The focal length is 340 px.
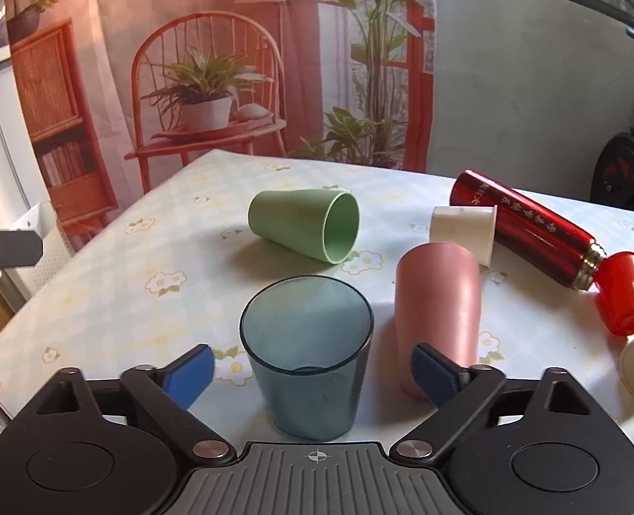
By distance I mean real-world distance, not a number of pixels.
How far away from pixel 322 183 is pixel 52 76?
2.539 ft

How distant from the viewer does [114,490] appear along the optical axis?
0.129 feet

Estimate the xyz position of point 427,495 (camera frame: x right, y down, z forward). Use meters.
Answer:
(0.018, 0.038, 0.044)

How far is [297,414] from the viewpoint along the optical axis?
0.572 ft

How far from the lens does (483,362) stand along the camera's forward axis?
0.798ft

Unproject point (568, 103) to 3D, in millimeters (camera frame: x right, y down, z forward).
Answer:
(1020, -634, 1021)

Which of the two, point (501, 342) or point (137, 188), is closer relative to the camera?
point (501, 342)

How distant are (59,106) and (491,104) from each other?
4.818 feet

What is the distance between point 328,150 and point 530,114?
34.27 inches

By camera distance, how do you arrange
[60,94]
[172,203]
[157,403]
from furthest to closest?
1. [60,94]
2. [172,203]
3. [157,403]

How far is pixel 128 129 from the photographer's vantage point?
0.781 metres

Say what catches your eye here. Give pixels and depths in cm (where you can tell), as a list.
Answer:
- green cup (306, 223): 31.7 cm
- flowered tablecloth (112, 277): 34.6 cm
- pink cup (438, 314): 21.7 cm
- white cup (464, 230): 31.2 cm
- red thermos (522, 226): 32.1 cm
- clear blue-grey cup (306, 360)

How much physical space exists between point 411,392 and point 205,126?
2.816ft

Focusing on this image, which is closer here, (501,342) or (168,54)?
(501,342)

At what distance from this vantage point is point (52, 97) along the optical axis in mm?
627

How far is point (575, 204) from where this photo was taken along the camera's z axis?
0.447 m

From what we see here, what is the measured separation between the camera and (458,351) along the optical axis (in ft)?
0.654

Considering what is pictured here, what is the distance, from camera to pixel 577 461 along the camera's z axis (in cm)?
4.2
